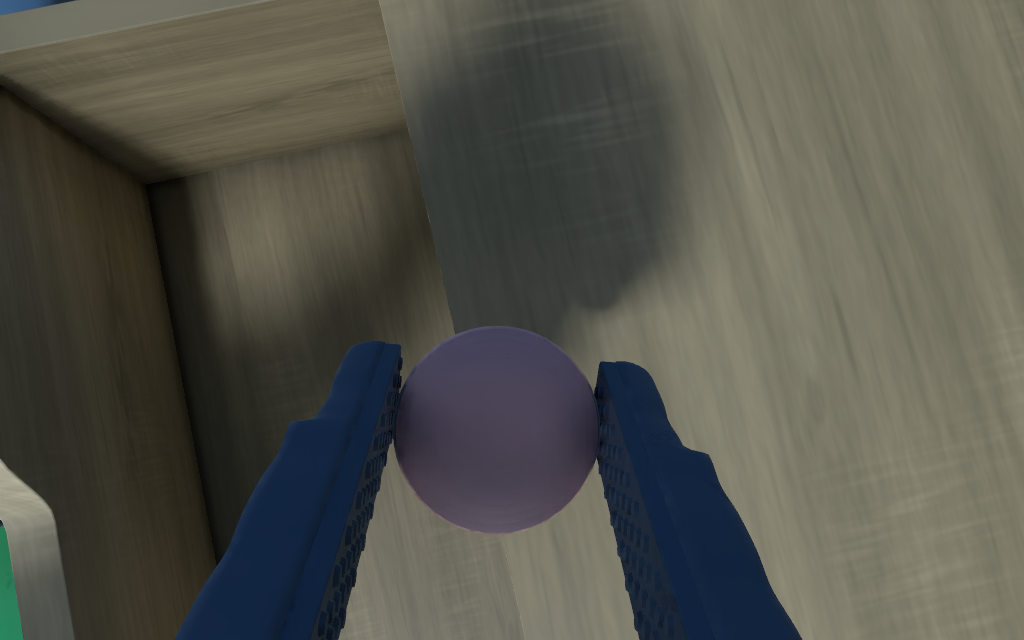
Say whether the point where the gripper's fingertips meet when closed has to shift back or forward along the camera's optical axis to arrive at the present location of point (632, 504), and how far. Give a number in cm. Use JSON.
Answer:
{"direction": "back", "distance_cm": 4.8}

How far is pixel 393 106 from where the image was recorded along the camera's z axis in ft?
1.229

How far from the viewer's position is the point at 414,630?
0.376 m

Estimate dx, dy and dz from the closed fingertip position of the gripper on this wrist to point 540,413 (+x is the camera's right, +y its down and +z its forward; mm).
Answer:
(9, 4, -19)

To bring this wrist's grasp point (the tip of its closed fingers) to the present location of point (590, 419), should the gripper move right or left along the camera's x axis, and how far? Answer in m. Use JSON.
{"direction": "right", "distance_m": 0.018}

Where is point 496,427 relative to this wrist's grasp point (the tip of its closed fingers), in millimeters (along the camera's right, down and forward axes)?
(0, 6, -20)

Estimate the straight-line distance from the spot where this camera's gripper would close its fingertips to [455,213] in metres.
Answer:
0.072

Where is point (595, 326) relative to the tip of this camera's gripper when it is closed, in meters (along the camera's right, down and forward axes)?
(0.027, -0.013, 0.052)

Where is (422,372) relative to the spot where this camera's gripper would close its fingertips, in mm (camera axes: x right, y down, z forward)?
(-14, -4, -19)

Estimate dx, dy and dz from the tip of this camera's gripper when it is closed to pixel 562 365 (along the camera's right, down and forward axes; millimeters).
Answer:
(13, -6, -17)

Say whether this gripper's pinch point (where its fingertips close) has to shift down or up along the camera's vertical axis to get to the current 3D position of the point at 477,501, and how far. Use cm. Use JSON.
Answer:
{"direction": "down", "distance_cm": 2.0}

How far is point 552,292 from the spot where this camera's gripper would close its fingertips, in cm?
5.9

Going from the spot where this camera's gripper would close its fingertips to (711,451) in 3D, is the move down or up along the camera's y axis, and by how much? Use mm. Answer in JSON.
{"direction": "down", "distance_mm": 23}

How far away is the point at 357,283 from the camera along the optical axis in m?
0.396

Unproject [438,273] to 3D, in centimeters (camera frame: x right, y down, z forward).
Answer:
(-3.8, -2.4, 39.8)

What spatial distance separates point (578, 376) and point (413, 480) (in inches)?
1.49

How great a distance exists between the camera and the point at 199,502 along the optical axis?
0.373m

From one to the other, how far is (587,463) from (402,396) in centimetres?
3.8

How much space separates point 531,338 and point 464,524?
0.038 meters

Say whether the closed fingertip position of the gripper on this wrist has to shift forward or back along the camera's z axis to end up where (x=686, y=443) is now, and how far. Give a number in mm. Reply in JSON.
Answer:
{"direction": "forward", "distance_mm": 49}
